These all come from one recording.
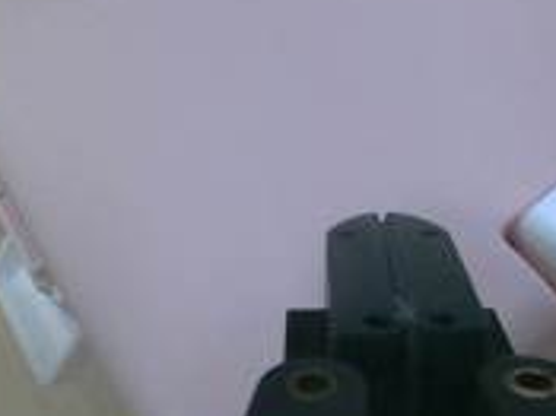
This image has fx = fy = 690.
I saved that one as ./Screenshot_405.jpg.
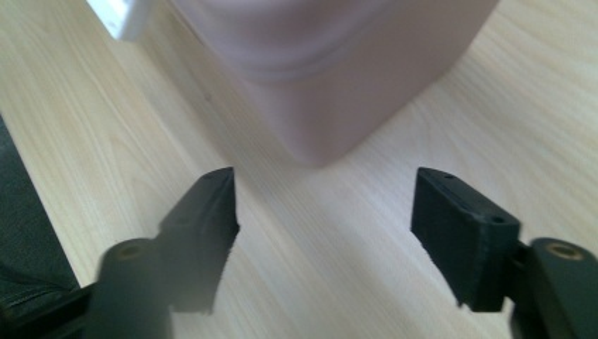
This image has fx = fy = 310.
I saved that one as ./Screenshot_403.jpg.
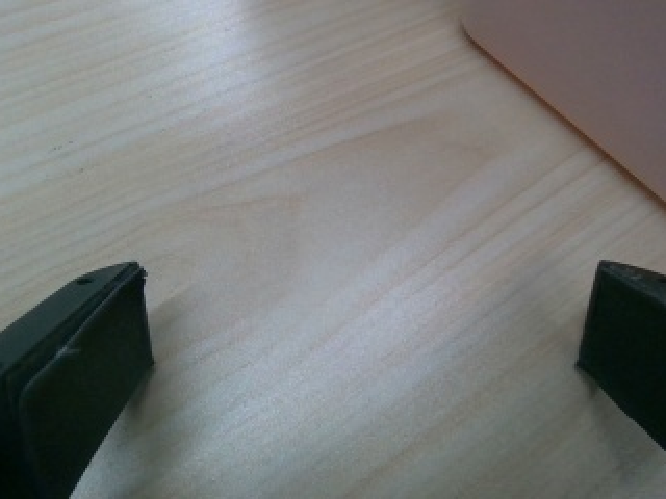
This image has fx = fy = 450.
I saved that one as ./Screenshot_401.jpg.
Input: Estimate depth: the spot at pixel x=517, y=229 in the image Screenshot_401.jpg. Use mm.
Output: 114 mm
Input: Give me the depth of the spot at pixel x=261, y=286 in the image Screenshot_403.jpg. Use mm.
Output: 196 mm
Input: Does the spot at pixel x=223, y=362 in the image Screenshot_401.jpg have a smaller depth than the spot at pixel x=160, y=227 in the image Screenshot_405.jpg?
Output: yep
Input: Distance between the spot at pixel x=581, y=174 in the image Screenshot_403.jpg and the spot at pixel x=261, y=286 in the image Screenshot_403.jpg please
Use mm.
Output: 208 mm
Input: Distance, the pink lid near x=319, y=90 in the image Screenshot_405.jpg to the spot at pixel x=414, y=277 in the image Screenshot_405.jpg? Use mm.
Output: 57 mm
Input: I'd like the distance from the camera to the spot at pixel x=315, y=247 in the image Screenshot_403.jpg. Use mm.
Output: 197 mm
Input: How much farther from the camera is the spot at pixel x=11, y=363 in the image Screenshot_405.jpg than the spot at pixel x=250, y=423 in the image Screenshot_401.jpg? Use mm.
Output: 221 mm
